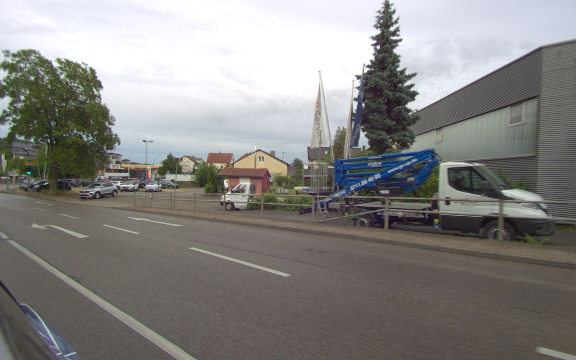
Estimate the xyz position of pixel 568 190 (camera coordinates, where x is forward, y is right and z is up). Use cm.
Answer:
(1157, 1099, -41)

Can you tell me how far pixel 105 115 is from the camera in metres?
35.1

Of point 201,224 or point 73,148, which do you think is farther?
point 73,148

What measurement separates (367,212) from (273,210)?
1071 centimetres

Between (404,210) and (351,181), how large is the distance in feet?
8.99

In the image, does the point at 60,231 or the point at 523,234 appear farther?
the point at 60,231

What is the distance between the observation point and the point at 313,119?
1726cm

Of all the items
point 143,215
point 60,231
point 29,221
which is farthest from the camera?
point 143,215

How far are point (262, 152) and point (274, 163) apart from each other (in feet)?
12.0

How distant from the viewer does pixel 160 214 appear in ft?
49.0

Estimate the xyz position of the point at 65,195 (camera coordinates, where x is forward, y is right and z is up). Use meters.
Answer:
(35.37, -25.76, -1.85)

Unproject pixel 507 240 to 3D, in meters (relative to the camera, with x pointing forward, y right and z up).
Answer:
(7.39, 5.53, -1.48)

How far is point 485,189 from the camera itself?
7346 millimetres

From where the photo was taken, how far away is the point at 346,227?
9821 millimetres

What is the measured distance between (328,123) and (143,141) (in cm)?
4082

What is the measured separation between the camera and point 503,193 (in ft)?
24.2

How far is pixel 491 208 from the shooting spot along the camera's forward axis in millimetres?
7556

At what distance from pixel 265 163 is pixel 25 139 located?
133ft

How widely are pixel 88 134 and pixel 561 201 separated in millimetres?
39170

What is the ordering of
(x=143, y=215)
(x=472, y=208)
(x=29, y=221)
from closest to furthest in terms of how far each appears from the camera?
(x=472, y=208) → (x=29, y=221) → (x=143, y=215)

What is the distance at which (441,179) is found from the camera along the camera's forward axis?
8.37m

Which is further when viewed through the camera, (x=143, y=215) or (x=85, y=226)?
(x=143, y=215)

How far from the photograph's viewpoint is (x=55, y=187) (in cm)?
3544
